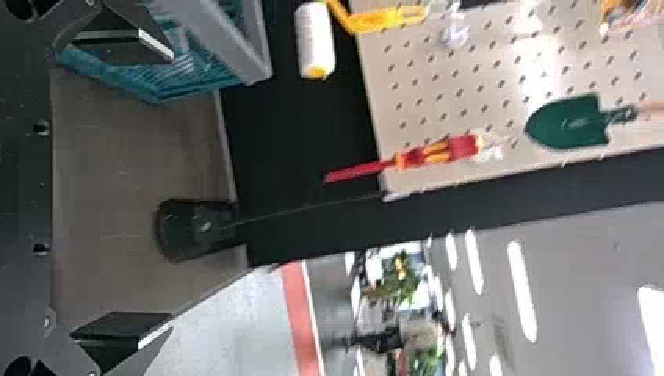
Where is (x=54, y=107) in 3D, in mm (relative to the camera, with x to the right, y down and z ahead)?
(-248, -69, 295)

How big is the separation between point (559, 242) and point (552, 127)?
3.517m

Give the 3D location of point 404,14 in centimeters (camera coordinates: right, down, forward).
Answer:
(8.0, -20.4, 40.2)

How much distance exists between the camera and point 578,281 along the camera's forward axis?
3.211 m

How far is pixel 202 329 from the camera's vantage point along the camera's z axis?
1.602 meters

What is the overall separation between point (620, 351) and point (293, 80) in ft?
13.394

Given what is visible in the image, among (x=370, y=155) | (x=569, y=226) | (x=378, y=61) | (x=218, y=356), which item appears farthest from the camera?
(x=569, y=226)

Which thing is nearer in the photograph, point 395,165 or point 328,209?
point 395,165

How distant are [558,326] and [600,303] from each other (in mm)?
434

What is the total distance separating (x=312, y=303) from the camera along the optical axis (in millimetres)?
3133

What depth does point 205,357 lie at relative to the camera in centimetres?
158.2

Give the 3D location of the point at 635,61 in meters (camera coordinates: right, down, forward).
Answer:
(0.398, -0.167, 0.452)

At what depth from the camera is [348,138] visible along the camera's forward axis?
57.1 centimetres

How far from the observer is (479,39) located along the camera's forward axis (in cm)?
48.1

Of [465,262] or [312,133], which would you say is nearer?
[312,133]

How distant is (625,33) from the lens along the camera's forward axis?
456 millimetres

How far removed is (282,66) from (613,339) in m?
4.030

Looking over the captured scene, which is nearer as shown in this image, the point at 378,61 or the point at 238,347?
the point at 378,61

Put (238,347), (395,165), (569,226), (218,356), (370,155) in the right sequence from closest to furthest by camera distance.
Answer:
(395,165) < (370,155) < (218,356) < (238,347) < (569,226)

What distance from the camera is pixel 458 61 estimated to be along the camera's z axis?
484 millimetres

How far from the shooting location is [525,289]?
10.895 feet

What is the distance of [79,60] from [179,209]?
194 millimetres

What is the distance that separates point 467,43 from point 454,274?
347.9 cm
